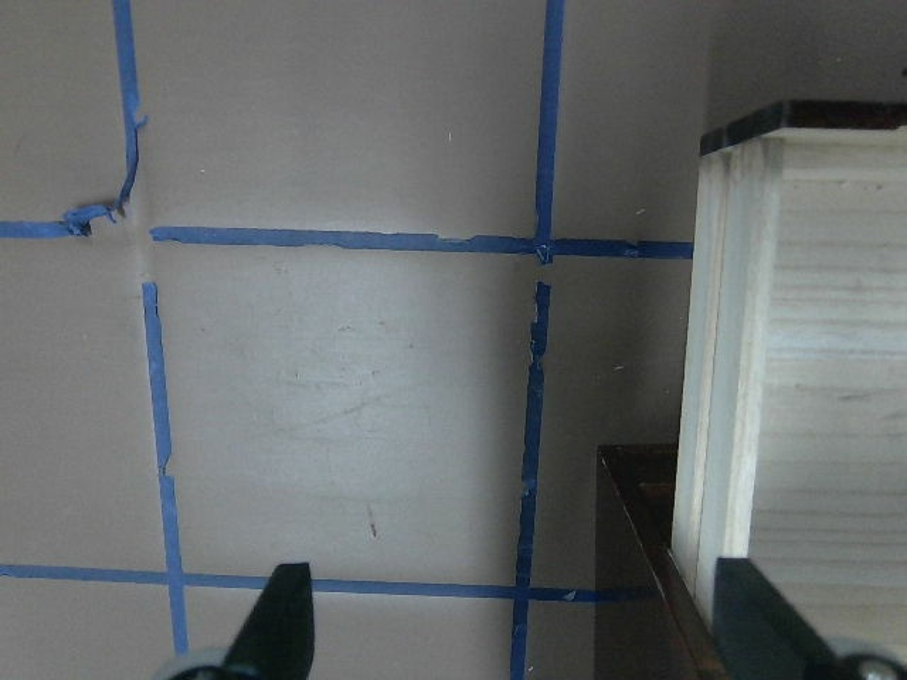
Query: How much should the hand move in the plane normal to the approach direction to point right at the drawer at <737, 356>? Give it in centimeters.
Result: 8.9 centimeters right, 4.3 centimeters up
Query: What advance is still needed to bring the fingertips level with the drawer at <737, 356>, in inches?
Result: 3.4 inches
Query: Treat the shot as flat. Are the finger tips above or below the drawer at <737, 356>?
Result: below
